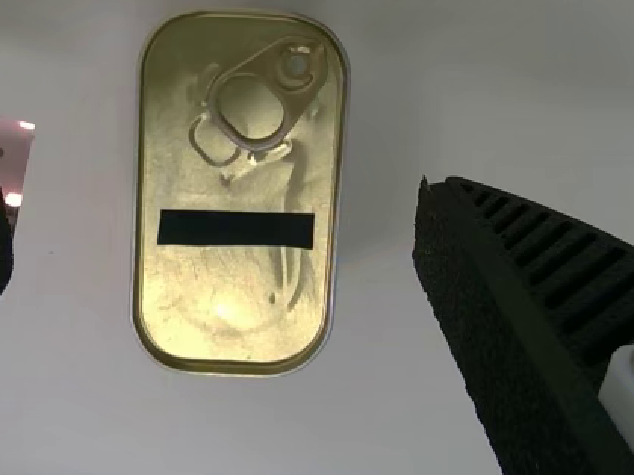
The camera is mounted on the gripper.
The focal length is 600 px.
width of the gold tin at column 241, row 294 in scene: 0.05 m.
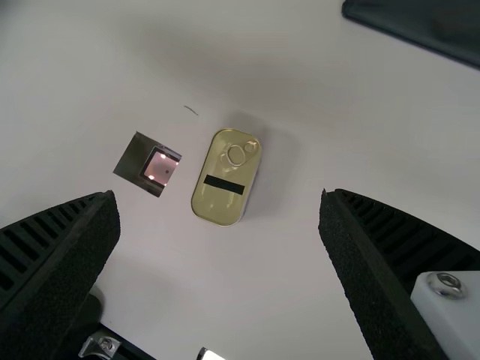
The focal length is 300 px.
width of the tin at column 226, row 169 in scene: 0.06 m.
